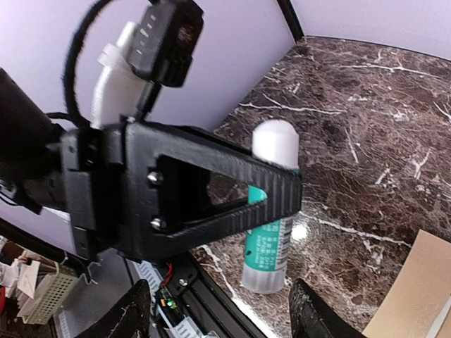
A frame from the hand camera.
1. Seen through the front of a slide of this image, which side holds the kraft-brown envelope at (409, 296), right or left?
right
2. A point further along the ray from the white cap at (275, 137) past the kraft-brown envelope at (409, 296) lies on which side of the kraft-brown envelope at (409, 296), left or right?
right
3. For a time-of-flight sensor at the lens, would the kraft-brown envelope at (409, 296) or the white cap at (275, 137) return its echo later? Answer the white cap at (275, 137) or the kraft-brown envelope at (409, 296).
the kraft-brown envelope
